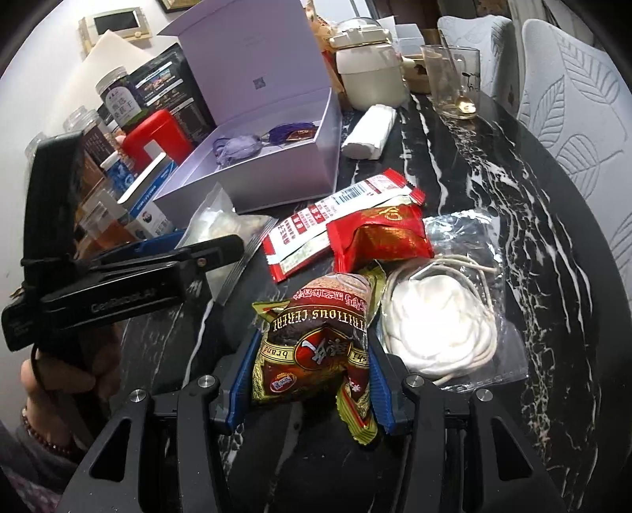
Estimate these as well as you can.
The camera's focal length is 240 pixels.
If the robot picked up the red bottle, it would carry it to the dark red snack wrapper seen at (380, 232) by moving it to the right in the frame.
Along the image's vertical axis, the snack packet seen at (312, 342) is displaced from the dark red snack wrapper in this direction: down.
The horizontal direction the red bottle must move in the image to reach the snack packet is right.
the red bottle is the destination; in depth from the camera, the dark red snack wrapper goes farther
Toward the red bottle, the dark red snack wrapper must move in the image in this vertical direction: up.
